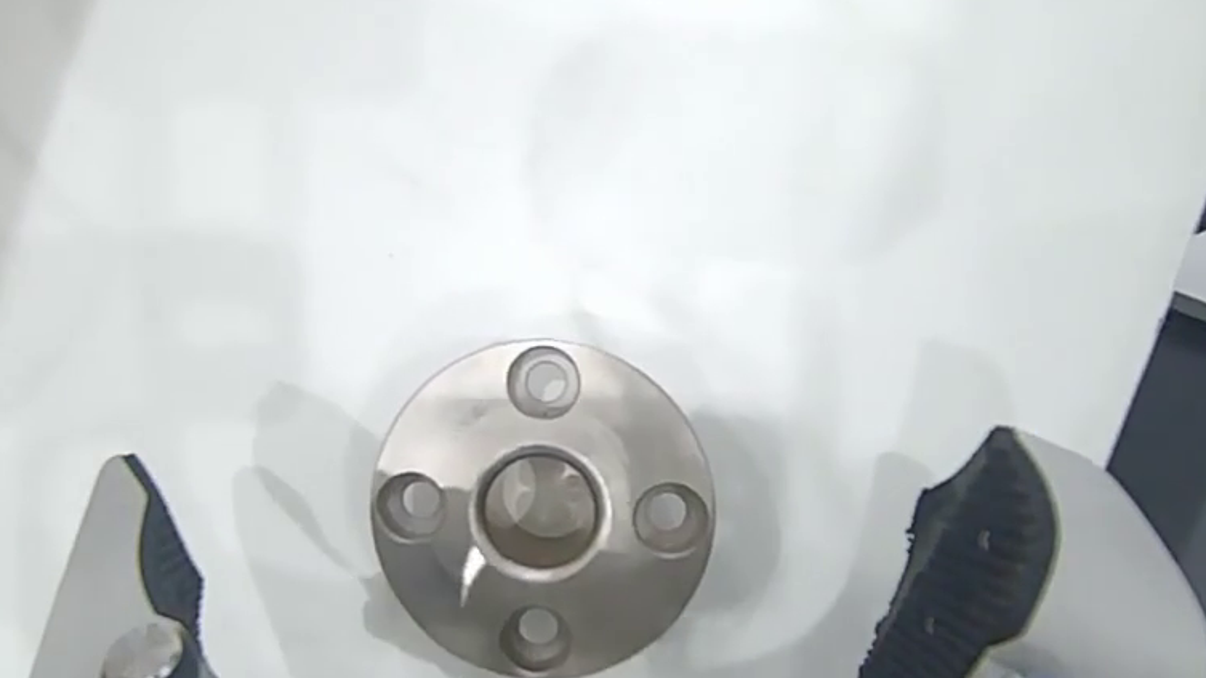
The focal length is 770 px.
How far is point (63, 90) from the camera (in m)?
0.15
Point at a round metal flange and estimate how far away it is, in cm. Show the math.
Pixel: (538, 510)
Opposite edges: (370, 509), (715, 509)
Span in pixels = 715 - 370 = 345 px
True span ≈ 5.6 cm
Distance from the camera = focal length × true span / span in pixels = 770 × 5.6 / 345 = 12.5 cm
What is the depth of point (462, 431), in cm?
12.3
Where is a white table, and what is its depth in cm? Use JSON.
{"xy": [37, 167], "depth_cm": 15.3}
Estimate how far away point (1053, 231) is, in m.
0.14
